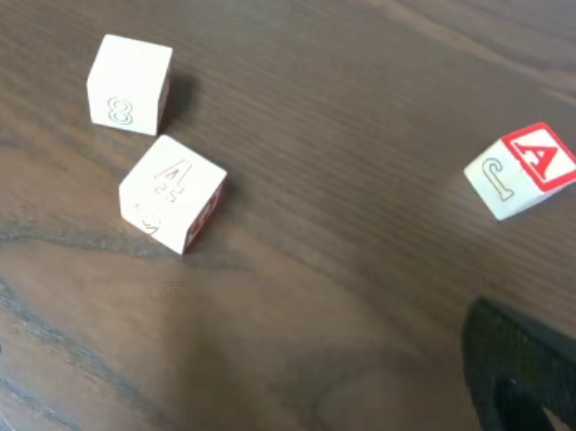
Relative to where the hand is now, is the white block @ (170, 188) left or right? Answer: left
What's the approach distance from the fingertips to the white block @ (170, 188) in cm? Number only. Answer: 8.3
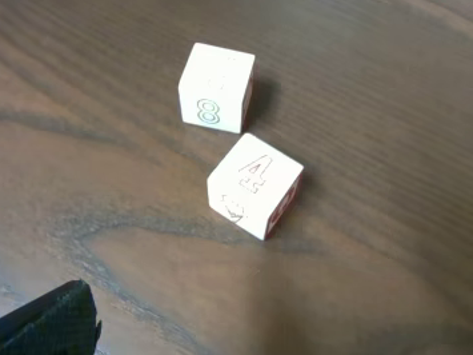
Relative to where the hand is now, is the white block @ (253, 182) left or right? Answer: left
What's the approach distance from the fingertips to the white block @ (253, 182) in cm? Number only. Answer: 8.3
